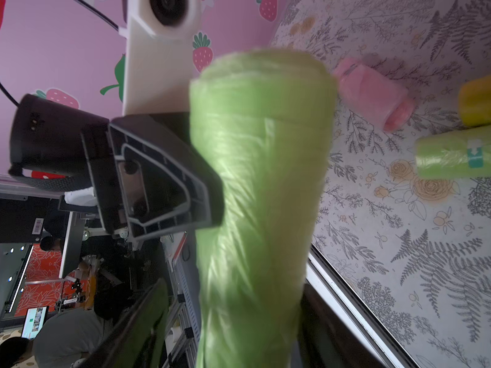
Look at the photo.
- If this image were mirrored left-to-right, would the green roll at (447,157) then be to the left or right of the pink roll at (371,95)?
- Left.
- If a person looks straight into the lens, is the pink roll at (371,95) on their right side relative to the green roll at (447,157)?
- Yes.
